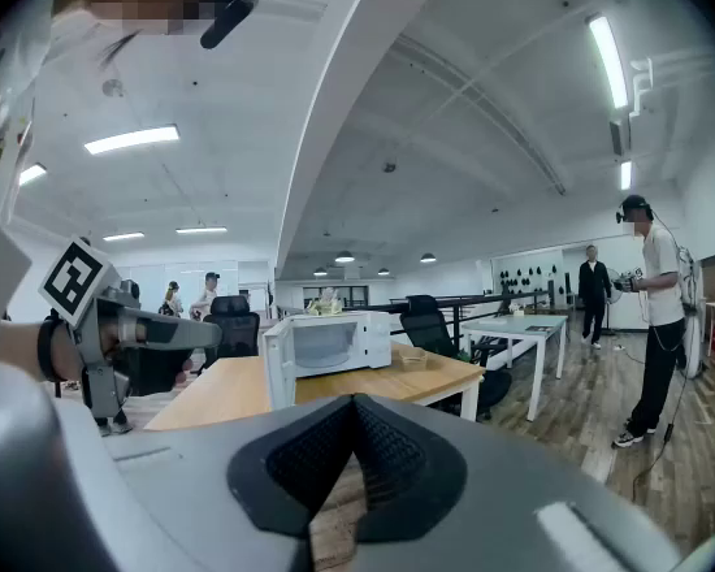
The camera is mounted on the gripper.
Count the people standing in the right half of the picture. Two people
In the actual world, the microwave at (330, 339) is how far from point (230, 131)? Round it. I'd say 312 cm.
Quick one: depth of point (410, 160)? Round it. It's about 287 cm away.
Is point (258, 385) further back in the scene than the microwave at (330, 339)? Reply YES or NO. NO
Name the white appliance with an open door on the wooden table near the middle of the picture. A microwave
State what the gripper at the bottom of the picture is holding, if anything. The gripper is not holding anything.
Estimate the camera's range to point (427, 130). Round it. Maybe 229 cm.
